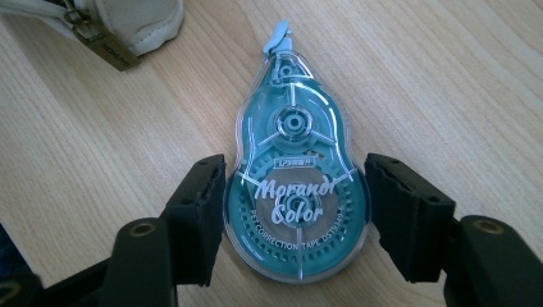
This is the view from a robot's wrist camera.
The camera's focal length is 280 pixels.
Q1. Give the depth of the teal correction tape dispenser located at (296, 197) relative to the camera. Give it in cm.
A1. Depth: 8.2 cm.

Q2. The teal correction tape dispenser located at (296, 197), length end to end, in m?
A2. around 0.064 m

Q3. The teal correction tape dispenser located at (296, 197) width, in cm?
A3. 3.6 cm or so.

